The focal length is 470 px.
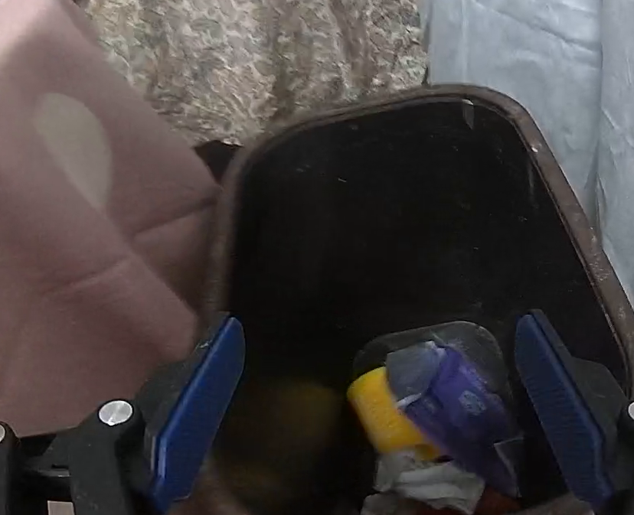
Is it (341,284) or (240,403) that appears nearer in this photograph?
(240,403)

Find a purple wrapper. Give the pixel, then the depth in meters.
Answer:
[459,395], 0.395 meters

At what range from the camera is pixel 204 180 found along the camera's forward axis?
1.043 ft

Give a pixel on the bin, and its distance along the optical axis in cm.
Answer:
(594, 256), 20.0 cm

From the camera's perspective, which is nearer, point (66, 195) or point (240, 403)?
point (66, 195)

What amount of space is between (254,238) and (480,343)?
0.968ft

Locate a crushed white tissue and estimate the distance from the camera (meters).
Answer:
[429,487], 0.341 meters

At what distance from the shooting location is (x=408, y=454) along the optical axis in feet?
1.208

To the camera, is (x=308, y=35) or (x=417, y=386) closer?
(x=417, y=386)

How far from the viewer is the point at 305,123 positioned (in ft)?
1.120

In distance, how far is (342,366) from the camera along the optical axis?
0.471 m

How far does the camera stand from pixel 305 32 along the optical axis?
2.185 ft

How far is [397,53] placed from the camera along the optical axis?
2.377 ft

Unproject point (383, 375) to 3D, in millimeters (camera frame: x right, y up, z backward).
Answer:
(58, -108, -416)

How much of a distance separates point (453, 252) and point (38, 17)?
37.9 cm

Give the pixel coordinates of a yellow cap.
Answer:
(379,410)

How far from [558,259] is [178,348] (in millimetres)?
209

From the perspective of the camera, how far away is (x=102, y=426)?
0.248 ft

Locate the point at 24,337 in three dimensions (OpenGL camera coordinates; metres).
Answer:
(-0.099, -0.030, -0.135)

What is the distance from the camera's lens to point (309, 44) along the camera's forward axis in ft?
2.243

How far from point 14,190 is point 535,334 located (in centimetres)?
16.0
